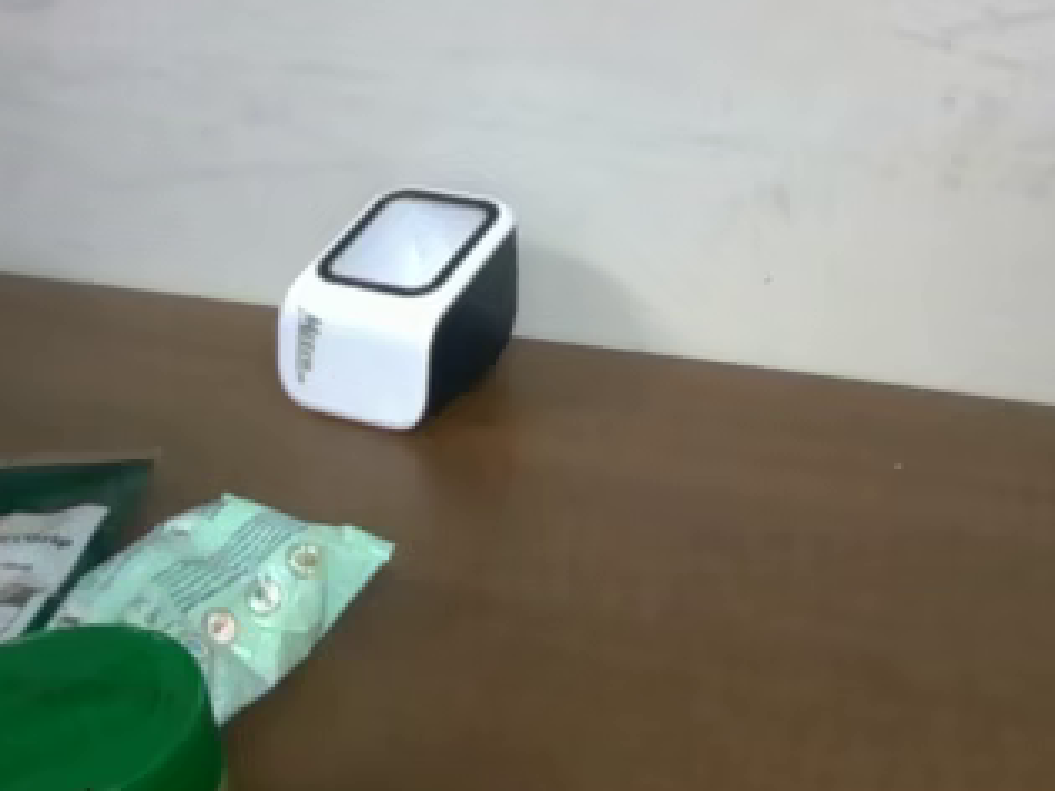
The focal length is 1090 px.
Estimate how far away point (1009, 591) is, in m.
0.442
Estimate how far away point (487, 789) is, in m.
0.337
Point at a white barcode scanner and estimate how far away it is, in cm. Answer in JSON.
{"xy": [403, 303], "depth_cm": 52.7}
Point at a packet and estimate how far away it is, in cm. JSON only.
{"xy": [239, 581], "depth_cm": 35.3}
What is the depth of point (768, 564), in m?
0.453
